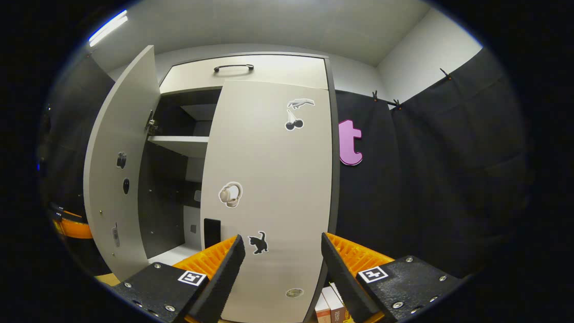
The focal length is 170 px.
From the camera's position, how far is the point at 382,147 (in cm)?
76.8

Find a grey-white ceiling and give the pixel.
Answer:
(278, 17)

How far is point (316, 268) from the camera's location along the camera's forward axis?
282mm

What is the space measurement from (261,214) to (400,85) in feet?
5.533

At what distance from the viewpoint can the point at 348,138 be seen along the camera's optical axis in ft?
2.468

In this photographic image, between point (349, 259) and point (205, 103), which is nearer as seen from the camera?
point (349, 259)

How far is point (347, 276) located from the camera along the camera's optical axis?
0.071 metres

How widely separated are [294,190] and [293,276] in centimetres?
22.3

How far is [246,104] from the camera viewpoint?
32.4 centimetres

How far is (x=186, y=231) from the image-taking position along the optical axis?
0.509 meters

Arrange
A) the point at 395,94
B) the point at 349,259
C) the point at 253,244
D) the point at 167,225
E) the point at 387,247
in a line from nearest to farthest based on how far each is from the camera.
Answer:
the point at 349,259 < the point at 253,244 < the point at 167,225 < the point at 387,247 < the point at 395,94

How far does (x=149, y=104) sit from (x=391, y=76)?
1925mm

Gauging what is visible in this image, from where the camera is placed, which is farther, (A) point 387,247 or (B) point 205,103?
(A) point 387,247

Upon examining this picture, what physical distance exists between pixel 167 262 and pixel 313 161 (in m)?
0.560

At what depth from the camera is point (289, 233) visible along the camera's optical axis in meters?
0.289

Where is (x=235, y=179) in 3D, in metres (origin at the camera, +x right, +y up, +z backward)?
(-0.096, -0.039, -0.296)

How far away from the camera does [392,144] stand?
78.0 cm

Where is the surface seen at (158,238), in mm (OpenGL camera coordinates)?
(-410, -288, -351)
